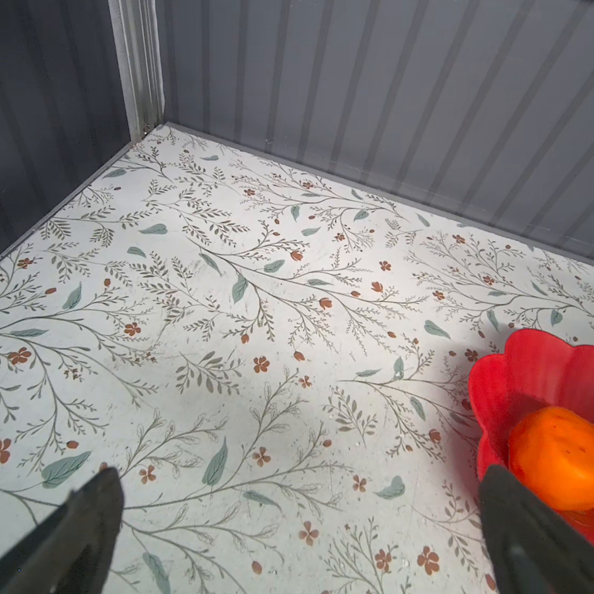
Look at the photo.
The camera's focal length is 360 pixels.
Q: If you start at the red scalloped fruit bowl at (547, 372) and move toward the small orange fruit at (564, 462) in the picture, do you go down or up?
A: down
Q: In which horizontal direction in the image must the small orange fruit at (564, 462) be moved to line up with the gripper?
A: left
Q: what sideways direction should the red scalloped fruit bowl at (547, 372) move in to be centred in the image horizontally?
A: left
